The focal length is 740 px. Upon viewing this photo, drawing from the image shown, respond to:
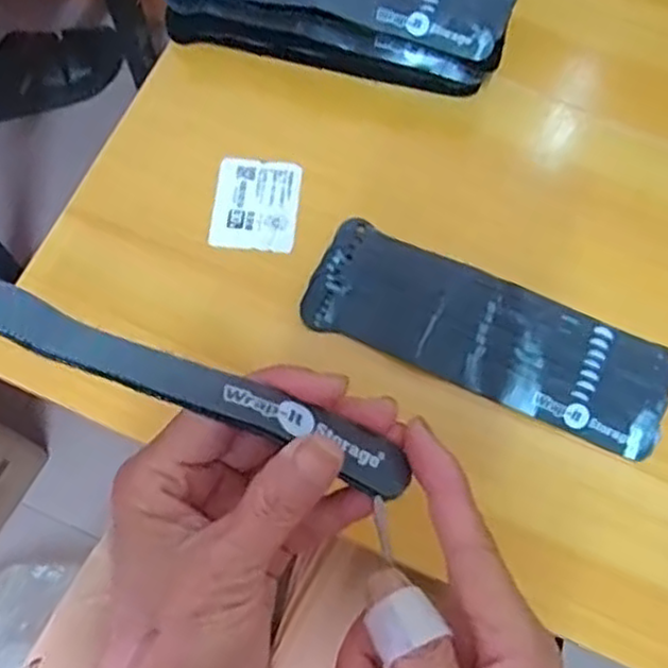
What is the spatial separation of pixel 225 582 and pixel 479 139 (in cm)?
34.3

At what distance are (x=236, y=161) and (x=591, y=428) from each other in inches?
10.06

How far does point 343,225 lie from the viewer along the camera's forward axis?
429 millimetres

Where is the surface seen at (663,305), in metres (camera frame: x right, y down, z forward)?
(0.195, -0.017, 0.445)

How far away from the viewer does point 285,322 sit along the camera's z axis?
41.0 centimetres

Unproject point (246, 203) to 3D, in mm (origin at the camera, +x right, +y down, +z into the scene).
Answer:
(-52, -77, 440)

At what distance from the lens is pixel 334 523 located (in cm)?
24.7

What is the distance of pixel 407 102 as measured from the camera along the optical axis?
1.546 feet

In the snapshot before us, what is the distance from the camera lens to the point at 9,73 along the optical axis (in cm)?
108.3

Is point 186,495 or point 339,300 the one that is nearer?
point 186,495

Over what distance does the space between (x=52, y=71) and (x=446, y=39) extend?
2.519 feet

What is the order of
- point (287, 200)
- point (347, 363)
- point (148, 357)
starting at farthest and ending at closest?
point (287, 200) > point (347, 363) > point (148, 357)

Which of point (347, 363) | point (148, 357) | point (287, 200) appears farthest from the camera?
point (287, 200)

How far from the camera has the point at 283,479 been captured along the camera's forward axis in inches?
8.68

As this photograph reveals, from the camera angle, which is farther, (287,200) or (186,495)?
(287,200)

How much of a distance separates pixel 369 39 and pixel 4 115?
0.81m

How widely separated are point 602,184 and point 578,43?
0.10 m

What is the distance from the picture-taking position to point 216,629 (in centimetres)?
21.7

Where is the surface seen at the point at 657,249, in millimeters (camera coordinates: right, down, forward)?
(198, -52, 458)

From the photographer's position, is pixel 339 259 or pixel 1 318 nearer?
pixel 1 318

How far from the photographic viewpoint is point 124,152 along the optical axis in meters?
0.45

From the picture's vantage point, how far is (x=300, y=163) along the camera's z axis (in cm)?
45.0

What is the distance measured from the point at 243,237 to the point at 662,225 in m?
0.26
